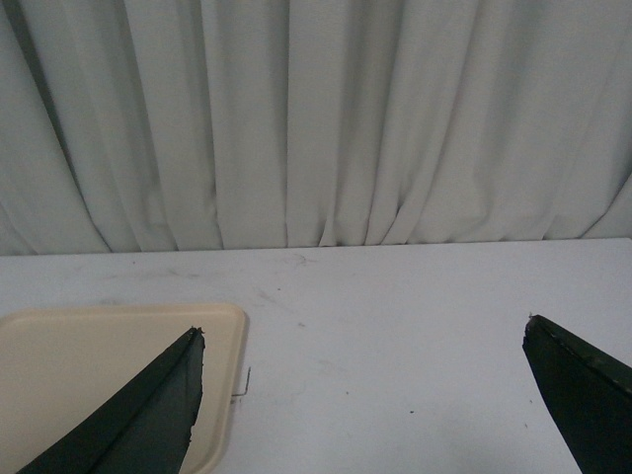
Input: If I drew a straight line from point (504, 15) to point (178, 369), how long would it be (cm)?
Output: 51.8 cm
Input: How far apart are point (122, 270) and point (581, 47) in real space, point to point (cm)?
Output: 66.9 cm
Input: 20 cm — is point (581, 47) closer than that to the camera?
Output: No
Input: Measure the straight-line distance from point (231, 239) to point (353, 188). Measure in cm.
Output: 20.3 cm
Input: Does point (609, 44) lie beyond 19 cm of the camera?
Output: Yes
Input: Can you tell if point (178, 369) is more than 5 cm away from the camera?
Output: Yes
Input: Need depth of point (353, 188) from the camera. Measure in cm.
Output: 56.1 cm
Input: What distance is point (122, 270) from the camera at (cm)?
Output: 58.1 cm
